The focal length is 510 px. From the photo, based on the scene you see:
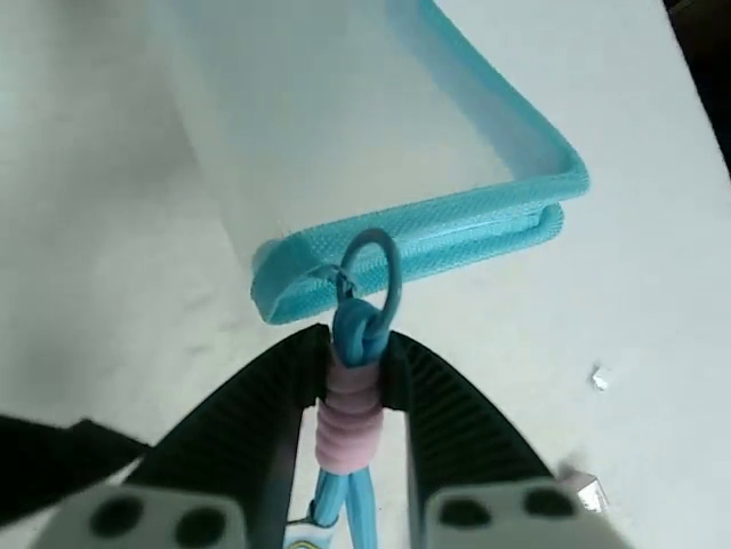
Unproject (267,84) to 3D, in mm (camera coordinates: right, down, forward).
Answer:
(-53, -93, 251)

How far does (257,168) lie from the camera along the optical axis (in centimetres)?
24.6

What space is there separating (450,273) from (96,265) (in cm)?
16.9

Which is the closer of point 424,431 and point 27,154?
point 424,431

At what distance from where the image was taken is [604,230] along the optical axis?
1.026ft

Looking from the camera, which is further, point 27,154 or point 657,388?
point 657,388

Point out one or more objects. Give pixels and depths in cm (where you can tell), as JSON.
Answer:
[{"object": "zip slider", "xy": [368, 268]}, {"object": "pink bead", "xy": [346, 418], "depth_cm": 12.5}]

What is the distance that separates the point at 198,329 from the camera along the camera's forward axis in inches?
9.22

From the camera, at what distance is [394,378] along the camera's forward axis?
119 millimetres

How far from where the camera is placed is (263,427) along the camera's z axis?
0.318ft

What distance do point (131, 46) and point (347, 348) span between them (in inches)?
7.71

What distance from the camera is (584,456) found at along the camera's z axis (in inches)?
11.46

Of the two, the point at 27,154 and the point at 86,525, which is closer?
the point at 86,525

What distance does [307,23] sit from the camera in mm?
261

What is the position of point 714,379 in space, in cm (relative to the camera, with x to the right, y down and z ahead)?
(21.5, 6.6, 32.9)

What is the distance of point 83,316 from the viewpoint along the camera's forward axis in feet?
0.727

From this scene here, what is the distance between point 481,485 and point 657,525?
29.0 centimetres

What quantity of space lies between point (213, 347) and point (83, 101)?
4.81 inches
